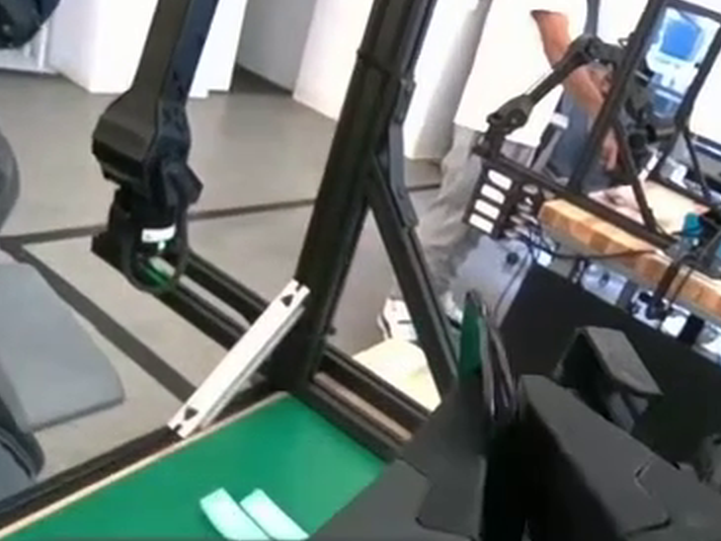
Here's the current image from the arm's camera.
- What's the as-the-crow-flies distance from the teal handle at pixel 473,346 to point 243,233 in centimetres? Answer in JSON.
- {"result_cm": 307.0}
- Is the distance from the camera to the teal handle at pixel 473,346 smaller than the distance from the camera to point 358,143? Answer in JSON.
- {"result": true}
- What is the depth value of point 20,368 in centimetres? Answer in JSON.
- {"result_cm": 59.5}
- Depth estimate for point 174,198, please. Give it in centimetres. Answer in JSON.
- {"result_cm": 67.3}
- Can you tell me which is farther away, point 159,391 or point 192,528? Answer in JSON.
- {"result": "point 159,391"}
